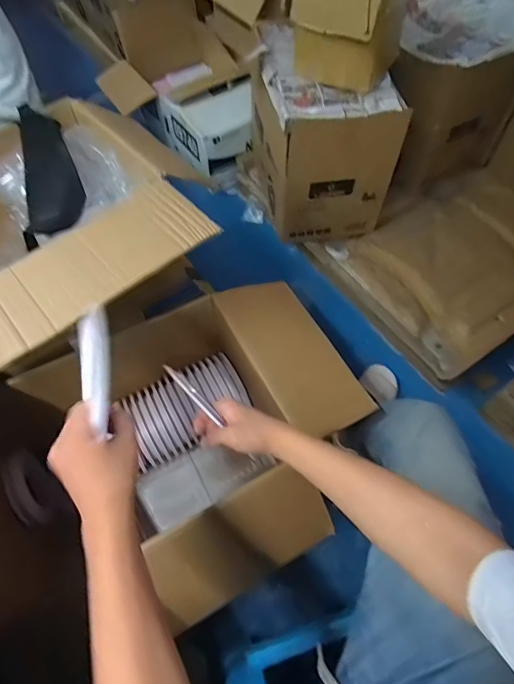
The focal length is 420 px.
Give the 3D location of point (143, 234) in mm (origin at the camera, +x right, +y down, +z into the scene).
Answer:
(-200, -189, 731)

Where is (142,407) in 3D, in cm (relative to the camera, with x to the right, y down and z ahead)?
(-28.2, 16.1, 102.3)

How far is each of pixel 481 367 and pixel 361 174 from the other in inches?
28.27

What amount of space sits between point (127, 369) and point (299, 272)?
2.503 feet

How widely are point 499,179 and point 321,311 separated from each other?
0.860 meters

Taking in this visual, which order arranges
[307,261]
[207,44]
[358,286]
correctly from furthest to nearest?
[207,44] → [307,261] → [358,286]

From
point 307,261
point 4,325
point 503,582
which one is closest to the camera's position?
point 503,582

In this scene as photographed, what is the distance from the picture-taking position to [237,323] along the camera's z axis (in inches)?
35.12

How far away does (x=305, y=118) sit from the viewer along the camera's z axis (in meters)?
1.029

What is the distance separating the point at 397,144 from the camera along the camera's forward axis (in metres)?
1.147

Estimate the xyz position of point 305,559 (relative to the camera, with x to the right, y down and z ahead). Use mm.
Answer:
(119, 531, 1016)

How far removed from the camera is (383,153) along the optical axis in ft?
3.804

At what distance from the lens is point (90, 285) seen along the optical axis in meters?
0.683

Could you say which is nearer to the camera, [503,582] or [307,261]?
[503,582]

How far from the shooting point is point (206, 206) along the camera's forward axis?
1.654 meters

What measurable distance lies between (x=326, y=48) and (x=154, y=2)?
3.797ft

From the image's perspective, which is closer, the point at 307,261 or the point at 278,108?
the point at 278,108

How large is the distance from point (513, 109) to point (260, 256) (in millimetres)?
960

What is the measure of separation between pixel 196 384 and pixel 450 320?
30.79 inches

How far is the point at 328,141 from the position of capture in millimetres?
1099

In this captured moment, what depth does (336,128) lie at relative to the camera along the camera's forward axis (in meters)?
1.067

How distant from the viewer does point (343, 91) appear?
1103mm

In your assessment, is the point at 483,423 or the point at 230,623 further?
the point at 483,423
